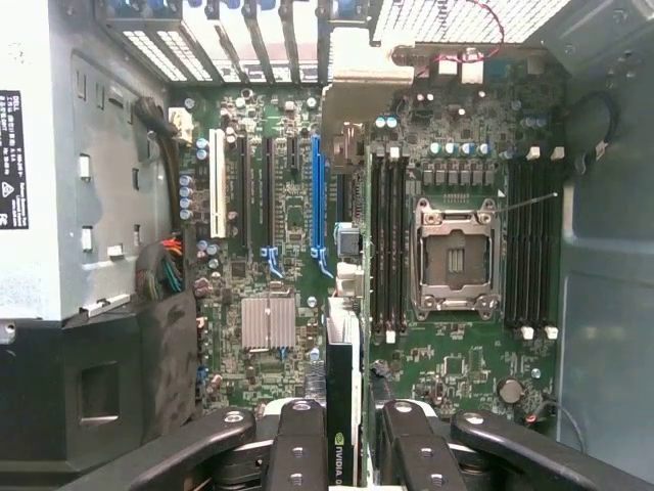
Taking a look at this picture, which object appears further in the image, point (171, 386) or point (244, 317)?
point (244, 317)

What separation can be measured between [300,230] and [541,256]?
0.20 meters

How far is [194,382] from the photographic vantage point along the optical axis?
12.46 inches

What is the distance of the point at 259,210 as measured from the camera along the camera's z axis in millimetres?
334

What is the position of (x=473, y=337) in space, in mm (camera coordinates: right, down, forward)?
(127, 75, 345)

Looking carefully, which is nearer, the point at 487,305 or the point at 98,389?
the point at 98,389

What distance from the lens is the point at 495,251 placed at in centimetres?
33.9

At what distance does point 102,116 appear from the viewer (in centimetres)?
23.2

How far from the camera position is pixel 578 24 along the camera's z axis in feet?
0.81

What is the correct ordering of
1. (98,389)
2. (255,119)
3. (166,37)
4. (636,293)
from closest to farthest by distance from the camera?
(98,389)
(166,37)
(636,293)
(255,119)

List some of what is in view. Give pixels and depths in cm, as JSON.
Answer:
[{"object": "gpu", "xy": [345, 394], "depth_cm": 12.0}, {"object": "CPU socket", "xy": [454, 256], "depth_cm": 33.8}, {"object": "green motherboard", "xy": [286, 220], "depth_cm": 33.6}]

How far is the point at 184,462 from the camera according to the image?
0.268 feet

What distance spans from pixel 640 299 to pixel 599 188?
8.8cm

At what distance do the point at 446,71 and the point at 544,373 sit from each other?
267 mm

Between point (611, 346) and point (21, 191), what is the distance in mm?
372

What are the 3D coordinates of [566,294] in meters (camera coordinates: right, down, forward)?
(0.202, 0.037, 0.336)

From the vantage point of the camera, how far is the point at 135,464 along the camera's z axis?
0.255 feet

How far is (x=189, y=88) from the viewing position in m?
0.33
